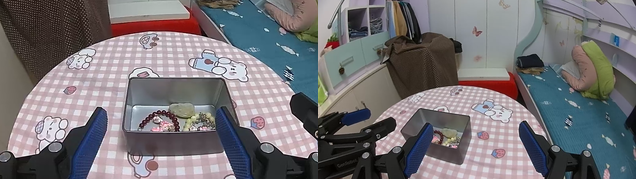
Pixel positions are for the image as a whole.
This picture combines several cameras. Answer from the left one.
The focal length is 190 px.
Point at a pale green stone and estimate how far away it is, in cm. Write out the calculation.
Pixel: (182, 110)
Edge pixels: (168, 110), (194, 110)
Apparent span = 194 - 168 = 26 px
Physical span ≈ 4.3 cm
Depth = focal length · physical span / apparent span = 190 · 4.3 / 26 = 31.4 cm
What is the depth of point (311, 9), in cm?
102.5
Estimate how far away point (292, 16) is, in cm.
117.9
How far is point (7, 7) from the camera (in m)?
0.670
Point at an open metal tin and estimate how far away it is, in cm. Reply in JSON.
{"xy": [177, 147], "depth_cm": 23.0}
